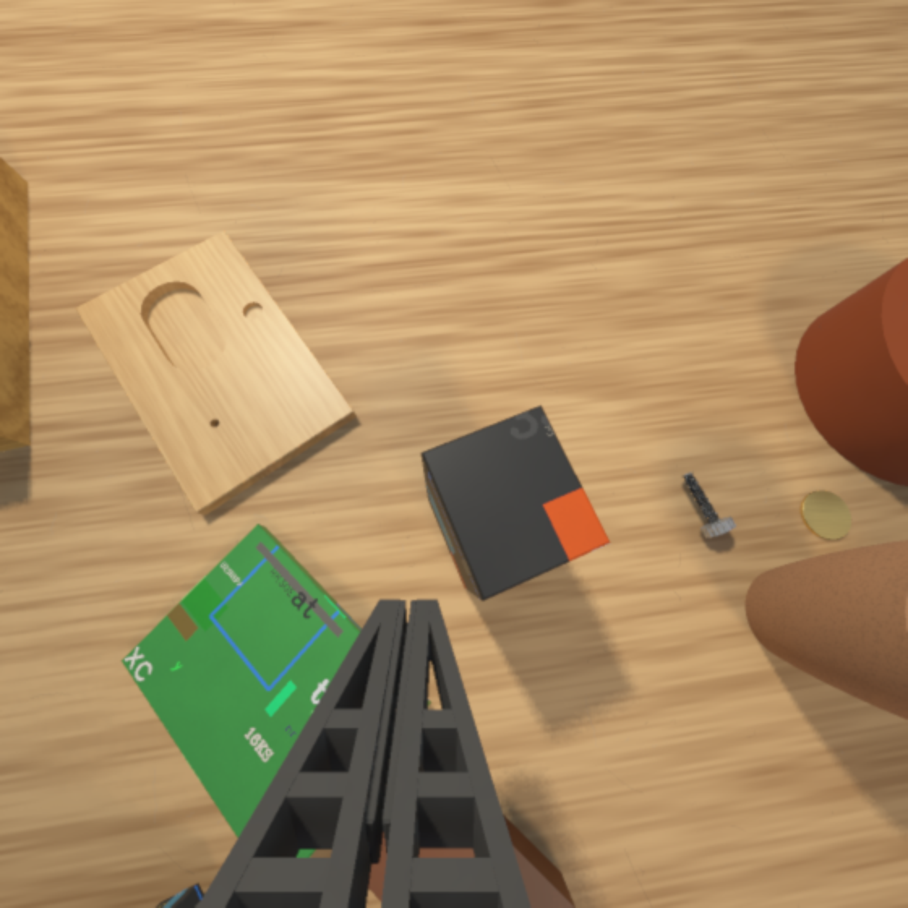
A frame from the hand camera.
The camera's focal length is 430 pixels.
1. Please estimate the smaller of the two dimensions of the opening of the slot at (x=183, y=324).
3.1 centimeters
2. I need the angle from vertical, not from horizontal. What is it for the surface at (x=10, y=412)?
0°
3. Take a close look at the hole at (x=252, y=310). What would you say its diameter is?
1.0 centimeters
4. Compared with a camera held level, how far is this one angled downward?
75°
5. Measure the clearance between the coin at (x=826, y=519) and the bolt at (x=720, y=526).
4.1 centimeters
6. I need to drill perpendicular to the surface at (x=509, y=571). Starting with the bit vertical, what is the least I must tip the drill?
0°
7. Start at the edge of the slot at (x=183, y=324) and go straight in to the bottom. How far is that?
0.6 centimeters
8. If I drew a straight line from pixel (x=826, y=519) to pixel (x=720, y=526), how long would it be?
6.3 centimeters
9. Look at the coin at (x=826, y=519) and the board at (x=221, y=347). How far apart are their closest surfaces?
22.8 centimeters
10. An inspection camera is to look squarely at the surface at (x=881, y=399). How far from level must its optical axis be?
0°
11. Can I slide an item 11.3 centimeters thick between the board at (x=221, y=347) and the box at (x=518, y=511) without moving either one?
No
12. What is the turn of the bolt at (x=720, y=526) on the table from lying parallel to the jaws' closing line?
66°
